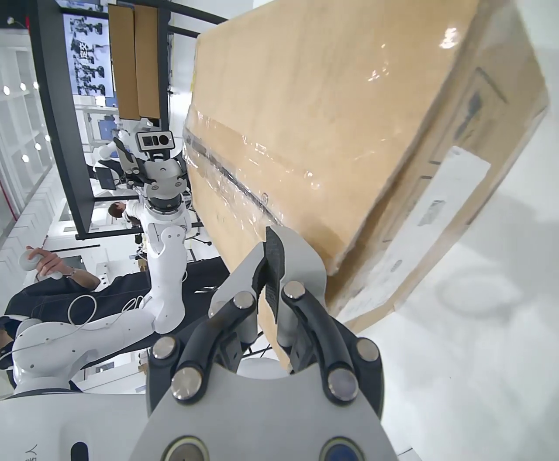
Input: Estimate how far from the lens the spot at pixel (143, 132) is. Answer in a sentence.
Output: The scene depth at the spot at pixel (143, 132) is 0.377 metres.
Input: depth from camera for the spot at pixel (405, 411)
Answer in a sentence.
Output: Looking through the camera, the spot at pixel (405, 411) is about 0.262 metres away.
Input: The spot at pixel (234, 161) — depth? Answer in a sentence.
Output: Relative to the camera, the spot at pixel (234, 161) sits at a depth of 0.201 metres.
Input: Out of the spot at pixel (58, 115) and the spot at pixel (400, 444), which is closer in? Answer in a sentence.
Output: Between the spot at pixel (58, 115) and the spot at pixel (400, 444), the one more in the foreground is the spot at pixel (400, 444).
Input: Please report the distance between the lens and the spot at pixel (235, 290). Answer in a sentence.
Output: The depth of the spot at pixel (235, 290) is 0.090 metres.
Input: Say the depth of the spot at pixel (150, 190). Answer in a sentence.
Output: From the lens, the spot at pixel (150, 190) is about 0.359 metres away.
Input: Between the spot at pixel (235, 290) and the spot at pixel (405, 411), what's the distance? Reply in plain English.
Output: Straight-line distance, the spot at pixel (235, 290) to the spot at pixel (405, 411): 0.329 metres.
